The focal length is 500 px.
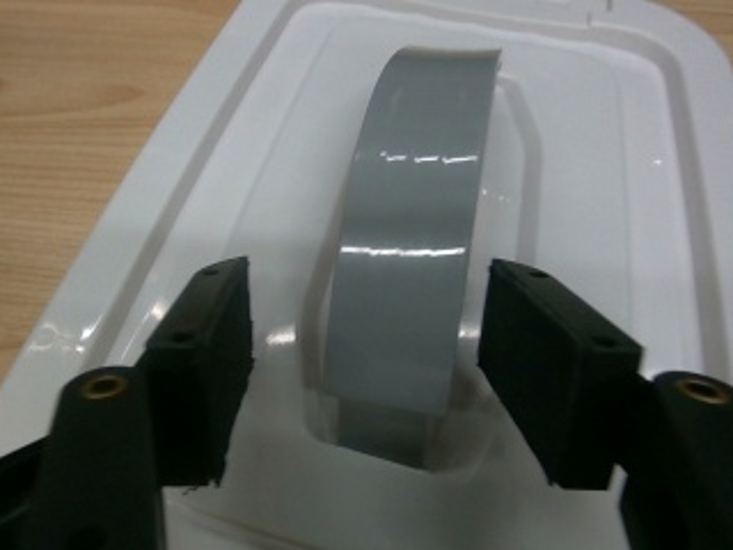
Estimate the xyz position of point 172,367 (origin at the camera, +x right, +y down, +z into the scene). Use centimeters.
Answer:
(-2.6, 1.3, 6.5)

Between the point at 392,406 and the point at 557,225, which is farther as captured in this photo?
the point at 557,225

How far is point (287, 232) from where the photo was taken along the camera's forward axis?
5.54 inches

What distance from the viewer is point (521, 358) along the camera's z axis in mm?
85

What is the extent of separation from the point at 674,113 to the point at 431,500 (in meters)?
0.153

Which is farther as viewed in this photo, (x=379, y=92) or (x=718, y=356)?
(x=718, y=356)

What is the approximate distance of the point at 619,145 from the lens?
0.168 meters

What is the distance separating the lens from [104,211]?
0.138m

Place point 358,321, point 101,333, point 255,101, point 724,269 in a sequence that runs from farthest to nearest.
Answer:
1. point 255,101
2. point 724,269
3. point 101,333
4. point 358,321

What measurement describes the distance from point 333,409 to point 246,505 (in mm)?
28

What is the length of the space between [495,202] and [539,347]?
0.264 feet

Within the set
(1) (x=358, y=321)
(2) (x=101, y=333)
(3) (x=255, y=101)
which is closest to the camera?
(1) (x=358, y=321)

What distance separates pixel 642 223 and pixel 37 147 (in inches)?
7.36

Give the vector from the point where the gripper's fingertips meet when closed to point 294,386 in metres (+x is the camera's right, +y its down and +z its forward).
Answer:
(-0.015, 0.020, 0.006)

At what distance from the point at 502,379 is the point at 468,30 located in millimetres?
153

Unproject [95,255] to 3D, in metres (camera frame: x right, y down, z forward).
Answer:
(-0.074, -0.005, 0.130)

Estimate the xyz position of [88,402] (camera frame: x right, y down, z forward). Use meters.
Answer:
(-0.034, 0.016, 0.058)

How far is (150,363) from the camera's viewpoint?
6.6 cm

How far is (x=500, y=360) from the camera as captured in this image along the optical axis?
0.091 metres

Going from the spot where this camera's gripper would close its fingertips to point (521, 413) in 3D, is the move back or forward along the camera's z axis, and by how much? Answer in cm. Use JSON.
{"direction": "back", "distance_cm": 2.8}

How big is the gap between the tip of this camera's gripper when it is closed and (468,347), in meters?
0.027

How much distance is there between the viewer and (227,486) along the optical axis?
0.347 ft

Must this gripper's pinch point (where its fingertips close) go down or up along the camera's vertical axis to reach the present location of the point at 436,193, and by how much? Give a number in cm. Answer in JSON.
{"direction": "up", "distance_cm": 2.2}

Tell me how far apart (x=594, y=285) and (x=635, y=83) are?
90 millimetres

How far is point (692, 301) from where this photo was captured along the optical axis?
140 mm

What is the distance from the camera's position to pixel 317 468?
110mm

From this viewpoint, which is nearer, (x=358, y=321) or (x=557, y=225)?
(x=358, y=321)
